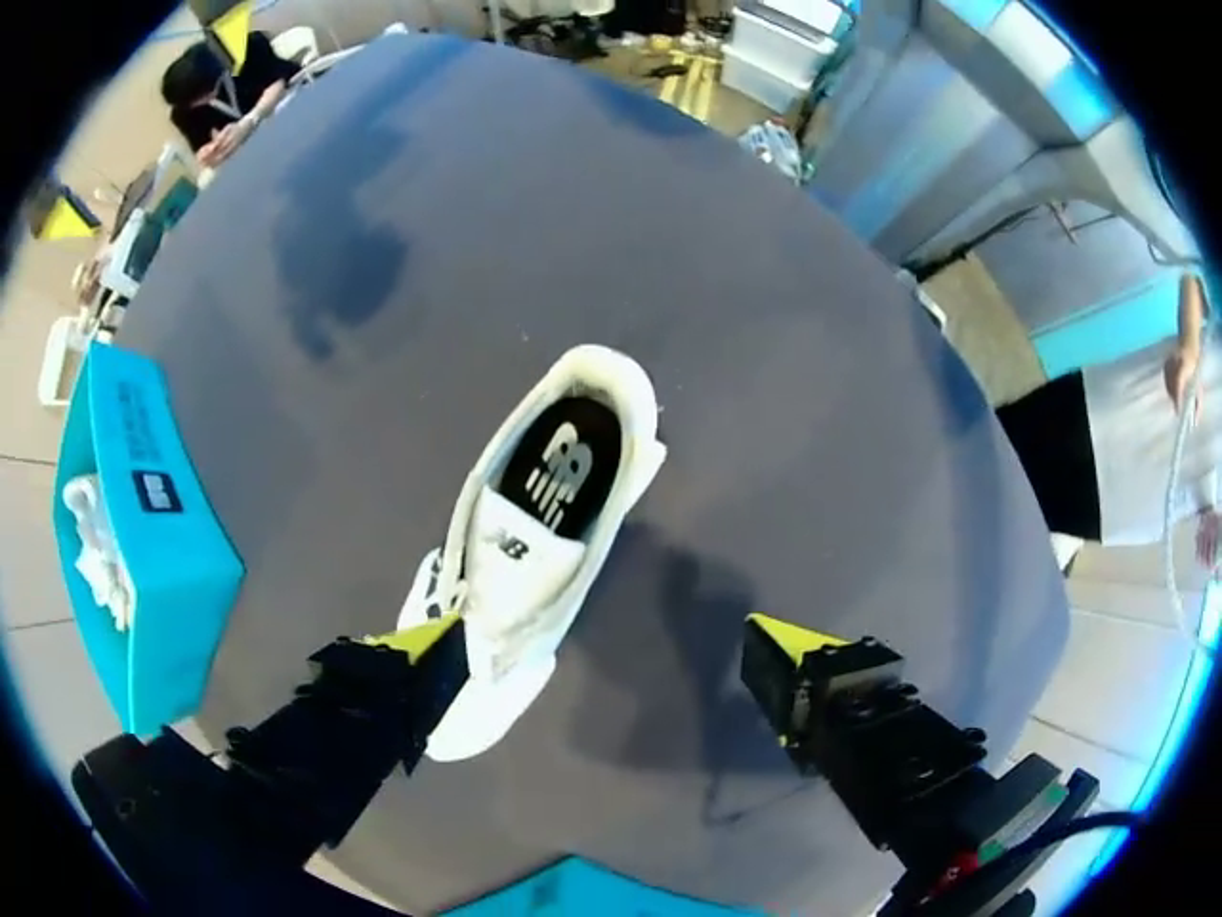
What's the actual width across the white tongue in millimeters? No need to be exact. Tell me briefly. Measured across, the white tongue comes to 46 millimeters.
Find the distance between the white tongue and the camera. Use millimeters. No need to be exact. Tell me briefly. The depth of the white tongue is 176 millimeters.
